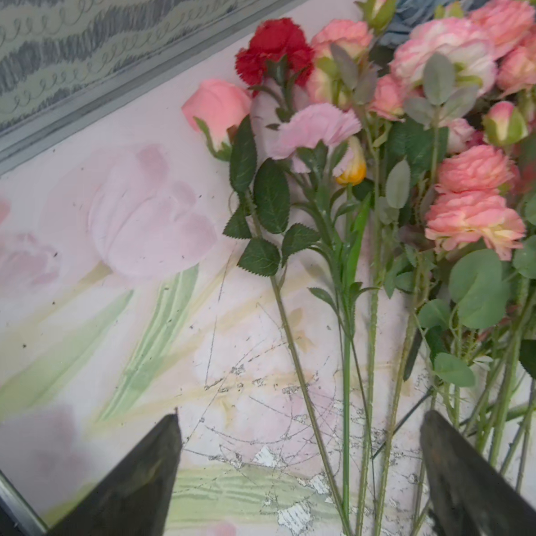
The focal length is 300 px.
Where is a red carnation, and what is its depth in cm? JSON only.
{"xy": [278, 39], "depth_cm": 24.7}
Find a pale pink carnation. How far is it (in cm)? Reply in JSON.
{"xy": [470, 216], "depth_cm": 22.6}
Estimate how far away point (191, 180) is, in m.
0.269
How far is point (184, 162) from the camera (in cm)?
27.0
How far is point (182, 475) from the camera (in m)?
0.237
